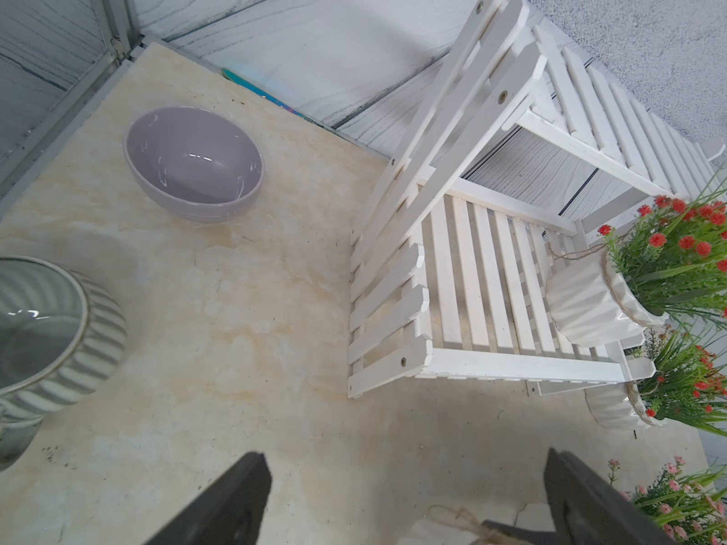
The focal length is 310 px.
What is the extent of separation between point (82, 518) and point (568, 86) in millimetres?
446

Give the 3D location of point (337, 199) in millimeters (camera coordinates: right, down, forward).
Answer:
(-33, -96, 446)

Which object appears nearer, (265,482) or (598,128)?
(265,482)

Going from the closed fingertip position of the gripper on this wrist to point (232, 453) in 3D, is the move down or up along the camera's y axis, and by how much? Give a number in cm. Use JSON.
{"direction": "down", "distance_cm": 9.8}

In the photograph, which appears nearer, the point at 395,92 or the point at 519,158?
the point at 395,92

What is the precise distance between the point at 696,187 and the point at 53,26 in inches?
24.96

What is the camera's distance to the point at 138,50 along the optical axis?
44.0cm

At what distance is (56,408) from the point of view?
0.754ft

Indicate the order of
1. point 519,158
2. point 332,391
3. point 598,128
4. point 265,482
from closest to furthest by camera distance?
1. point 265,482
2. point 598,128
3. point 332,391
4. point 519,158

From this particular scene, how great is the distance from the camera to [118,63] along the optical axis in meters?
0.432

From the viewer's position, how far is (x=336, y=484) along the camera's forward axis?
29.8cm

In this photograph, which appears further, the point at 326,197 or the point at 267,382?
the point at 326,197

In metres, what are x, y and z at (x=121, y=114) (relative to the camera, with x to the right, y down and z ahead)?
(-0.267, -0.165, 0.386)

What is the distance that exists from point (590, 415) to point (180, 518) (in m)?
0.592

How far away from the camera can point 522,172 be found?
0.517 meters

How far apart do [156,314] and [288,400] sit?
146mm

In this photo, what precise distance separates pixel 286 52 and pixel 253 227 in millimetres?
231

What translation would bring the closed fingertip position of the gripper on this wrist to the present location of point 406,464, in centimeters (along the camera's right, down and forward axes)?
(3.8, 14.6, 23.5)

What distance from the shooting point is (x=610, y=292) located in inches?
10.29

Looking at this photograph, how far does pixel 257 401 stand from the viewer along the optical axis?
0.308 metres

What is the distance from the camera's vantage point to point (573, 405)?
0.447 m

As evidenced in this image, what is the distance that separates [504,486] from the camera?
0.355 metres

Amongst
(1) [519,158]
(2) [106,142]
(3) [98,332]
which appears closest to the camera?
(3) [98,332]

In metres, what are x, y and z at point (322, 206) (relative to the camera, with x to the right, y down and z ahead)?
(-0.052, -0.084, 0.433)

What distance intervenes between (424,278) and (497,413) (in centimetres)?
26.2

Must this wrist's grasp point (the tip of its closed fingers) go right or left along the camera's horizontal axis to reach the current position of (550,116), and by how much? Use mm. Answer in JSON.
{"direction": "right", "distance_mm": 97}

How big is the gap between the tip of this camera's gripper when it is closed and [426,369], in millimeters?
139
